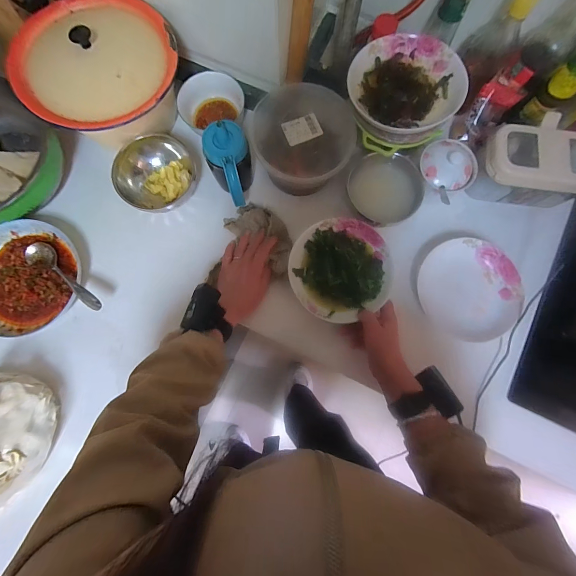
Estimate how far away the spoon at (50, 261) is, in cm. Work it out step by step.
Edges: (25, 249), (102, 305)
True size across the line of sight ≈ 15.9 cm
Apparent size = sqrt((102 - 25)^2 + (305 - 249)^2) = 95 px
Focal length ≈ 300 px
Distance = focal length * true size / apparent size = 300 * 15.9 / 95 = 50.2 cm
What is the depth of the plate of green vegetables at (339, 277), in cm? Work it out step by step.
Edges: (339, 218), (339, 324)
True size across the line of sight ≈ 18.2 cm
Apparent size = 324 - 218 = 106 px
Distance = focal length * true size / apparent size = 300 * 18.2 / 106 = 51.5 cm
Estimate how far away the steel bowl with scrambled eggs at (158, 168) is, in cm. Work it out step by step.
Edges: (111, 172), (196, 172)
True size across the line of sight ≈ 14.9 cm
Apparent size = 196 - 111 = 85 px
Distance = focal length * true size / apparent size = 300 * 14.9 / 85 = 52.6 cm
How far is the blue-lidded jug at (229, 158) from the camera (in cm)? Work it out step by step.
Edges: (212, 122), (244, 206)
True size across the line of sight ≈ 15.0 cm
Apparent size = sqrt((244 - 212)^2 + (206 - 122)^2) = 90 px
Distance = focal length * true size / apparent size = 300 * 15.0 / 90 = 50.0 cm
